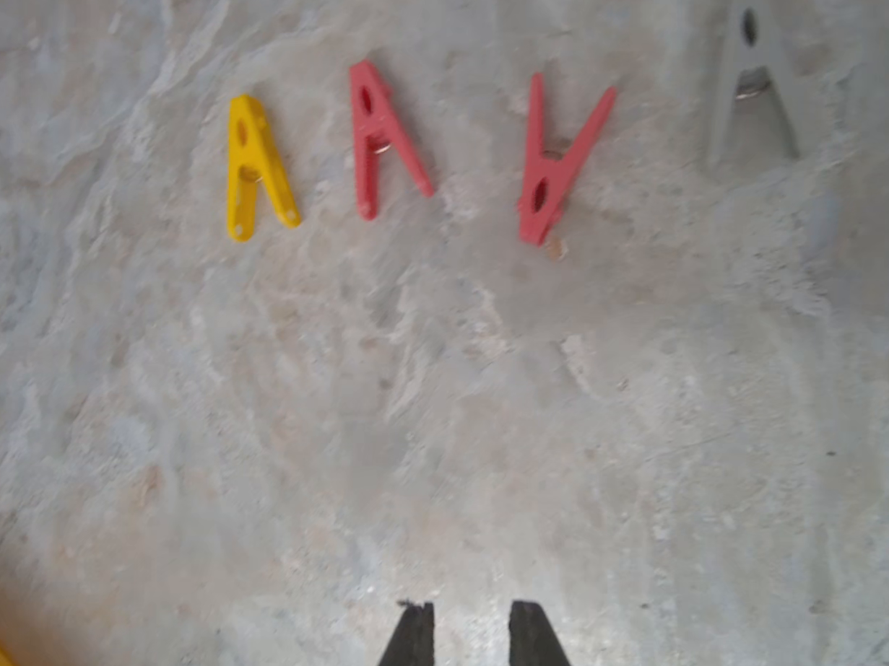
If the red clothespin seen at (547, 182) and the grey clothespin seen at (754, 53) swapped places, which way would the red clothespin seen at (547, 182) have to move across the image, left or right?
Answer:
Right
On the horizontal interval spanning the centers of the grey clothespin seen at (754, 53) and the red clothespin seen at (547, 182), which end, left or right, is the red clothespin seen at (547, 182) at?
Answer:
Left
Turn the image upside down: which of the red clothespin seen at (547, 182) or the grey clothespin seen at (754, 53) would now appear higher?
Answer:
The red clothespin
